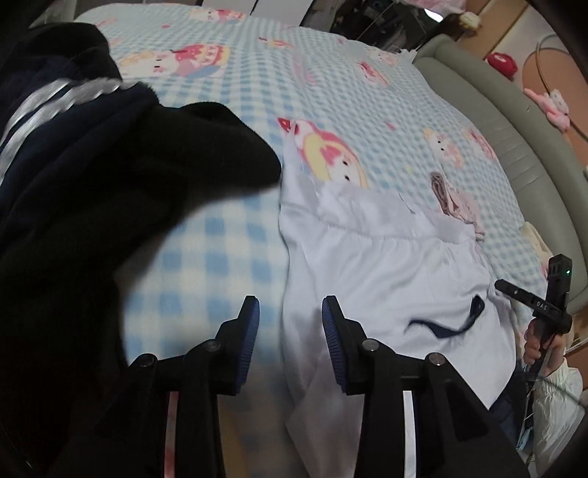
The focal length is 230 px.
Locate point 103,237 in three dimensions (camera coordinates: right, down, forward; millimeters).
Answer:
(-92, -3, 84)

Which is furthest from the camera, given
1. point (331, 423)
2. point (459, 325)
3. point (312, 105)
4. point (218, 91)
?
point (312, 105)

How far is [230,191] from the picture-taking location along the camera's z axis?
6.47 inches

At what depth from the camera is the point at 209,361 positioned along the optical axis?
68 millimetres

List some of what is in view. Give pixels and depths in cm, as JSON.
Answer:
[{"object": "dark drawstring", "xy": [448, 332], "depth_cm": 19.1}, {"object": "blue-and-white checked bedspread", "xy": [331, 92], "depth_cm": 38.9}, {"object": "white garment", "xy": [386, 276], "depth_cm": 19.8}]

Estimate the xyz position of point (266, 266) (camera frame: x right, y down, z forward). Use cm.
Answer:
(-1.5, 1.5, 15.0)

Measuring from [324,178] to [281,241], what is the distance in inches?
3.84

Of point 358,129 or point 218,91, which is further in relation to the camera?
point 358,129

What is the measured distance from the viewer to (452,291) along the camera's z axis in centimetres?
22.7

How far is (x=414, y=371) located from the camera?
0.065 metres

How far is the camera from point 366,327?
162mm

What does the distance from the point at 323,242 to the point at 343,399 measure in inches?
4.74

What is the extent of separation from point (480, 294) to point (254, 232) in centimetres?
33.1

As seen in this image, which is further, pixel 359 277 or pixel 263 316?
pixel 359 277

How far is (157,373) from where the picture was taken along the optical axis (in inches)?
2.37

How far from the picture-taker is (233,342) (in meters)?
0.082

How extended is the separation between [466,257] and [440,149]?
0.379 metres

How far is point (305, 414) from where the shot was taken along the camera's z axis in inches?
4.11
